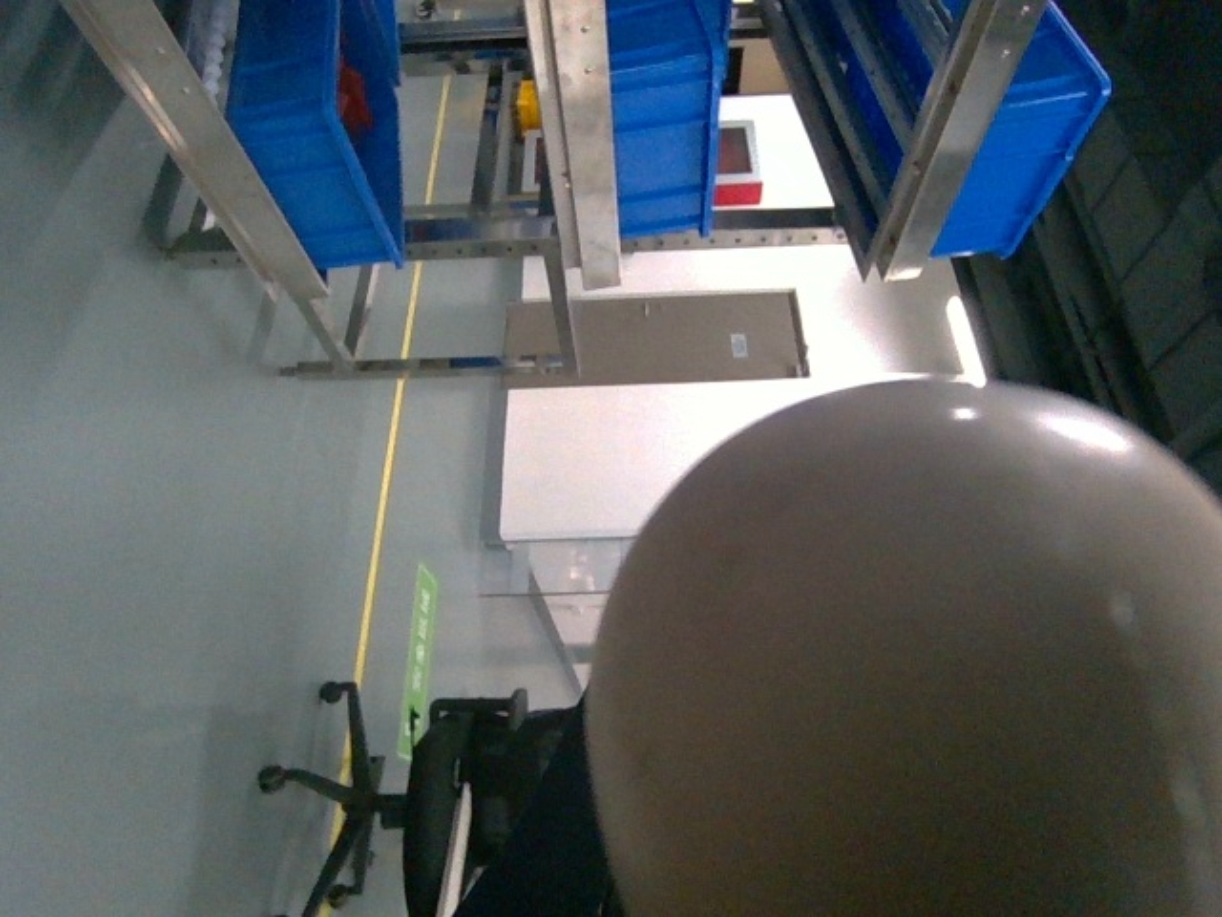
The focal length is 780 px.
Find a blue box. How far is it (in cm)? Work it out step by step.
Position in the image: (655, 81)
Endpoints: (613, 118), (716, 118)
Size in the image = 716 - 613 = 103 px
True size ≈ 14.2 cm
Distance from the camera = focal length × true size / size in the image = 780 × 14.2 / 103 = 107.5 cm
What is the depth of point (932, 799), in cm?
7.1
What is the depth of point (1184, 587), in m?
0.074
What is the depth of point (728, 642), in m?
0.082
